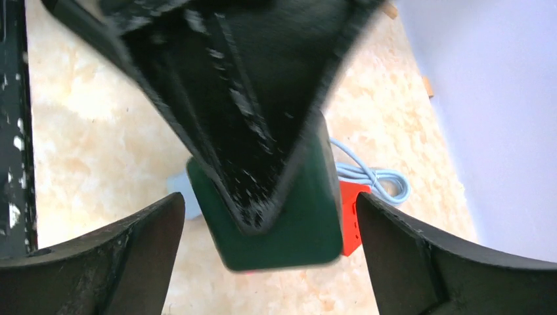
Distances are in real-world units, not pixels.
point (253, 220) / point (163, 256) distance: 1.8 in.
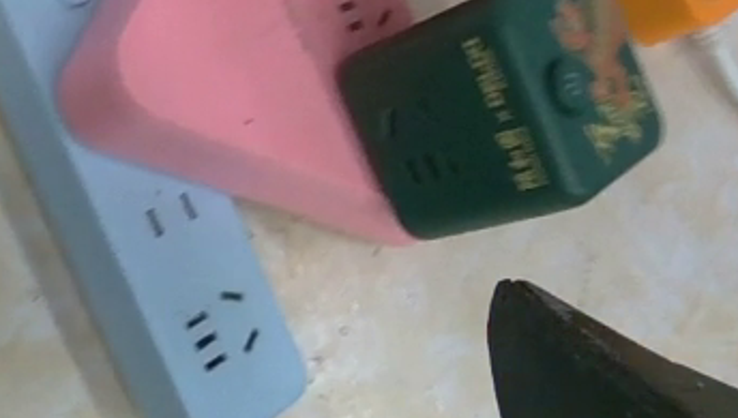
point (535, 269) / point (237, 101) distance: 5.9 in.
